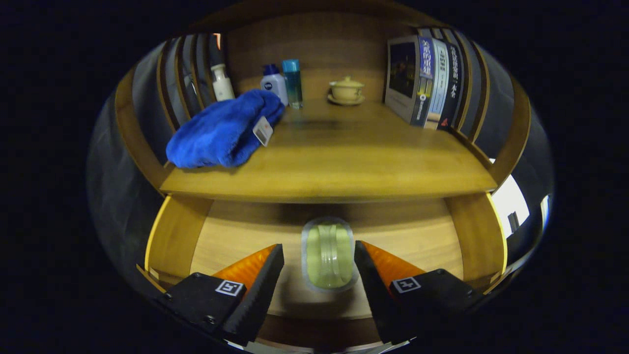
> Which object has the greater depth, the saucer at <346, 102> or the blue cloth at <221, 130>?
The saucer
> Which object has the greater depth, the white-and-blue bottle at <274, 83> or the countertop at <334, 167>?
The white-and-blue bottle
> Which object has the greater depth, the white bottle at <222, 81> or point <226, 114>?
The white bottle at <222, 81>
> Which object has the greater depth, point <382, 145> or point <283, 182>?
Point <382, 145>
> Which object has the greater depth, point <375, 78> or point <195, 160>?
Point <375, 78>
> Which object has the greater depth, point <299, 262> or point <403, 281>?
Point <299, 262>
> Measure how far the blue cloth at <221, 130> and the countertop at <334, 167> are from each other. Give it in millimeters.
146 mm
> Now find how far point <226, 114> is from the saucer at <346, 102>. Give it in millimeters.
263 mm
